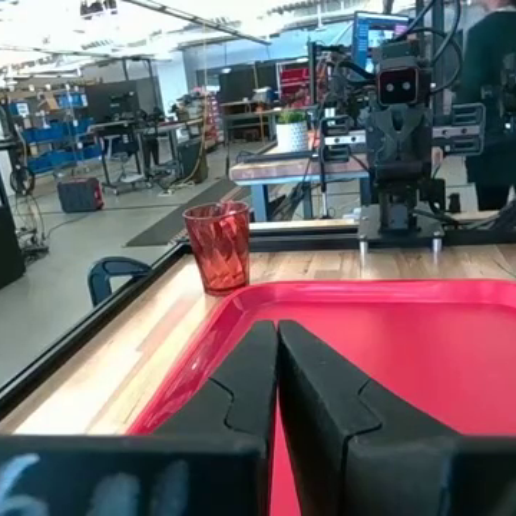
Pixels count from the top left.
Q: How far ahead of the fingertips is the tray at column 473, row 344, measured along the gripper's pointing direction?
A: 285 mm
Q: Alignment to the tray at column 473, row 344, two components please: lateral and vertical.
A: right: 210 mm, then down: 165 mm
